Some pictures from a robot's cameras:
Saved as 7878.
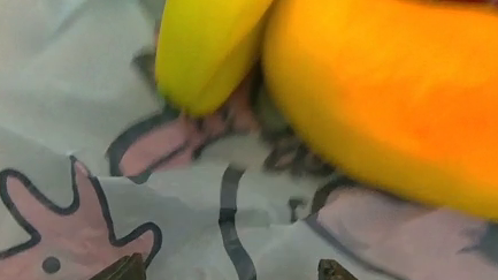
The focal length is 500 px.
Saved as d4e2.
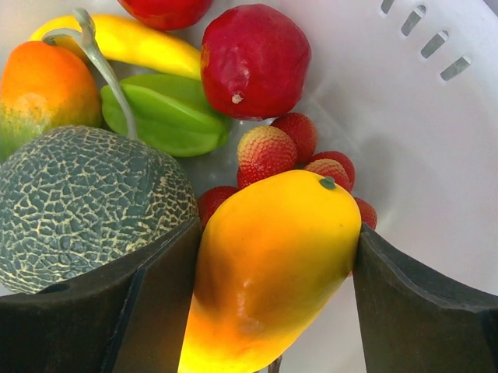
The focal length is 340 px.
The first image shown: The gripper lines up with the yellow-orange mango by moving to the right.
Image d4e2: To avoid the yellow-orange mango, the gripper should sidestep right.
